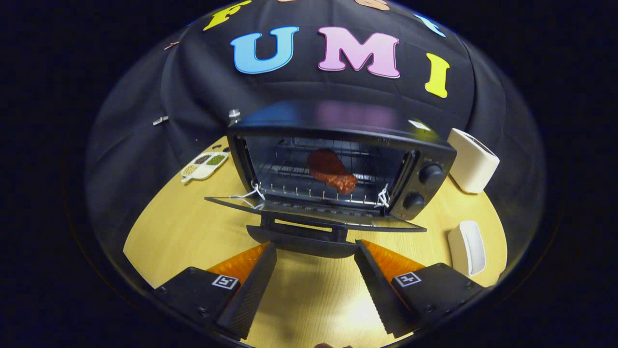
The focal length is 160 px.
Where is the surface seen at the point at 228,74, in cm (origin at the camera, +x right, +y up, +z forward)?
(-39.3, 55.3, 47.9)

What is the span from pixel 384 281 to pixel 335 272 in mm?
152

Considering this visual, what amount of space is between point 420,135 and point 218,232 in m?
0.380

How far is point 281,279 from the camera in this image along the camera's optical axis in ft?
0.610

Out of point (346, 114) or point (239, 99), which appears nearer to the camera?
point (346, 114)

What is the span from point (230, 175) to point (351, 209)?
0.328 metres

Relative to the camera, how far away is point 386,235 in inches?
9.67

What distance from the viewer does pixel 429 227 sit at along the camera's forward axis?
0.806 ft

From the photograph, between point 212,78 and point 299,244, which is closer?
point 299,244

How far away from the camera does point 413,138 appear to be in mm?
156

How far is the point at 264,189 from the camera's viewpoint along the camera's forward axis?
30.0 cm

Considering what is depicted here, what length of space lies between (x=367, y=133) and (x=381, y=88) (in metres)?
0.602

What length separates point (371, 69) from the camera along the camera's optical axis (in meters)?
0.484

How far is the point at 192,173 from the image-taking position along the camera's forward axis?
0.386m

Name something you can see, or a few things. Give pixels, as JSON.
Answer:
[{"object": "door handle", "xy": [303, 239]}, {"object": "wooden tabletop", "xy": [174, 231]}]

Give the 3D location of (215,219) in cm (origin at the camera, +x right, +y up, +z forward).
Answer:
(-20.2, -9.2, 27.1)

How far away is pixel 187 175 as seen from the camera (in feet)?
1.258

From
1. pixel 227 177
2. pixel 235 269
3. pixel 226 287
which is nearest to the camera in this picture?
pixel 226 287
